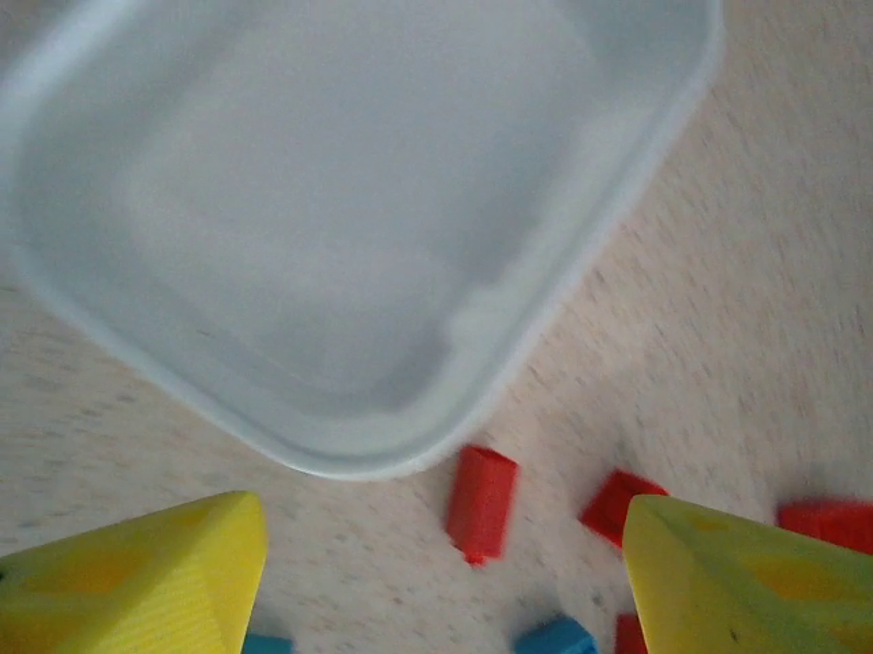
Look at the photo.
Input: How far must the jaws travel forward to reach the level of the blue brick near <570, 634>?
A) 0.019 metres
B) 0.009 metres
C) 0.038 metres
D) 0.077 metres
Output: D
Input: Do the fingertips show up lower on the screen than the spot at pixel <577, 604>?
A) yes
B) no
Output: B
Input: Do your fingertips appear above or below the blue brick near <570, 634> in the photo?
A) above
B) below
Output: A
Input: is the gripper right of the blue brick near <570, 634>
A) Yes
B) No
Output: B
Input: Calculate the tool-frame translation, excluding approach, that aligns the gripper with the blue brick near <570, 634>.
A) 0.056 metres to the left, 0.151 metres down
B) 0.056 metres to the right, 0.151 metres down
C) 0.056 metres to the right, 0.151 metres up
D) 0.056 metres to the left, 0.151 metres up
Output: B
